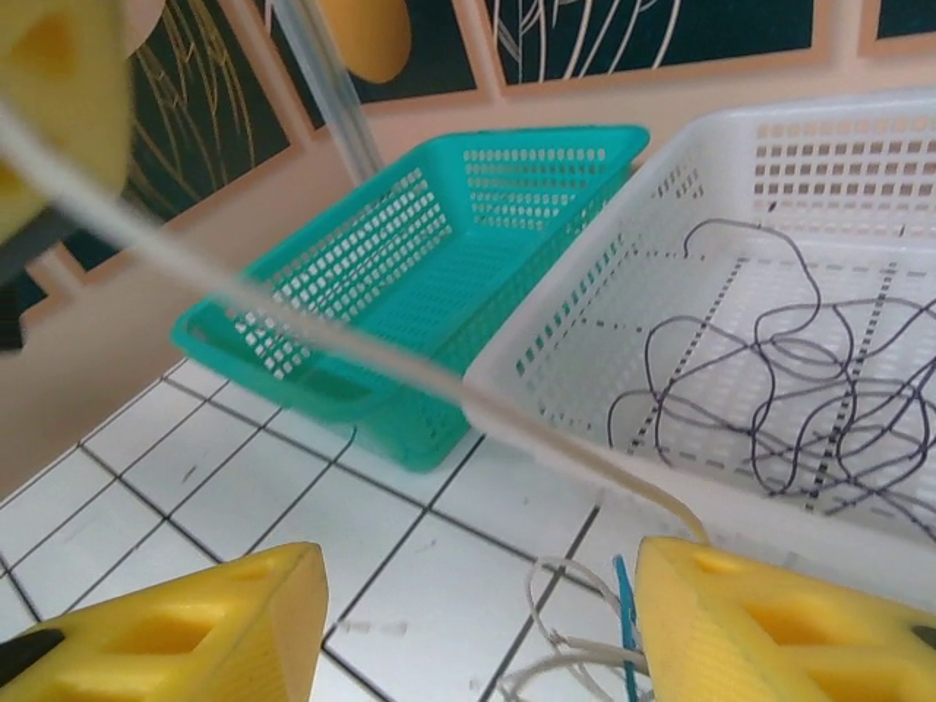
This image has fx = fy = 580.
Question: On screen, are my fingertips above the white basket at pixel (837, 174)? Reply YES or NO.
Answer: NO

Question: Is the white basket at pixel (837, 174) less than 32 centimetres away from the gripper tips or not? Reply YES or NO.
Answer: NO

